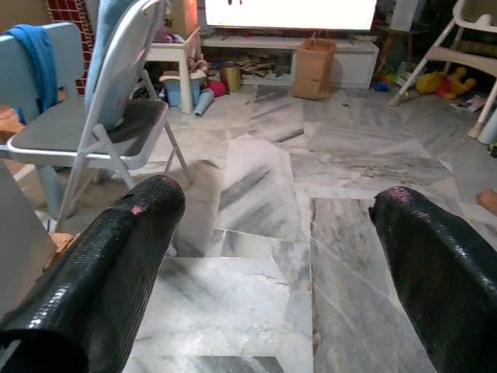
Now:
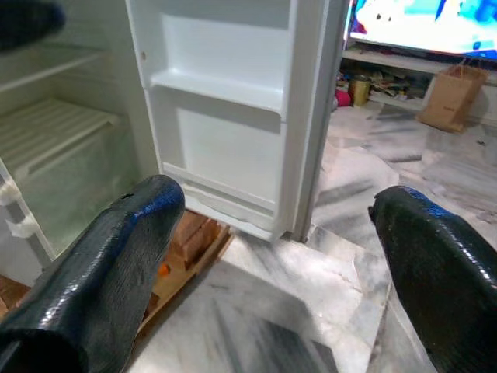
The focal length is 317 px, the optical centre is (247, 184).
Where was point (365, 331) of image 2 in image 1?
[301, 324]
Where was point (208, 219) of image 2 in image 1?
hidden
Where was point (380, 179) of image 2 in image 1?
[274, 163]
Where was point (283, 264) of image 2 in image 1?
[204, 284]
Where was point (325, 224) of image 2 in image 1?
[235, 225]
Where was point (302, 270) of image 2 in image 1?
[225, 284]
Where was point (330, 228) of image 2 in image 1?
[240, 228]
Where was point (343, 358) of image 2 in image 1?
[289, 361]
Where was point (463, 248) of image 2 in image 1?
on the gripper
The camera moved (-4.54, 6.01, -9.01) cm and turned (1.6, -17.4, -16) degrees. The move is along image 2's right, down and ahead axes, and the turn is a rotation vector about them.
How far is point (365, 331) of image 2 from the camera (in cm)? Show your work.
In image 1: (301, 324)
Lens distortion: small
Corrected for the turn = (301, 324) rotated by (-1.6, 17.4, 16) degrees = (360, 372)
Disparity in y = 372 - 331 = 41 px
Pixels from centre = 372 - 184 = 188 px
Depth = (focal length * move down - pixels from centre * move ahead) / disparity = (317 * 6.01 - 188 * (-9.01)) / 41 = (1905.17 - (-1693.88)) / 41 = 3599.05 / 41 = 87.8 cm
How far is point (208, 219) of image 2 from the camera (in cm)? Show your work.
In image 1: hidden, so can't triangulate
Depth ≈ 104.1 cm
